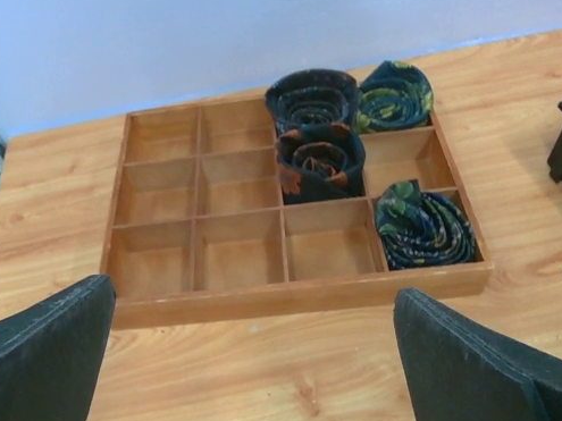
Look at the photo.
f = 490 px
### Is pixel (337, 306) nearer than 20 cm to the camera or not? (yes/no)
No.

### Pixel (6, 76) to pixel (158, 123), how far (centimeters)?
About 19.8 cm.

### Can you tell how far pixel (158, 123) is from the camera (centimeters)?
About 59.7 cm.

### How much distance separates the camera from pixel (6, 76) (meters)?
About 0.591 m.

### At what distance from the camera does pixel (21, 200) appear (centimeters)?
About 57.5 cm.

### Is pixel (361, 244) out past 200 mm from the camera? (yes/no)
Yes.

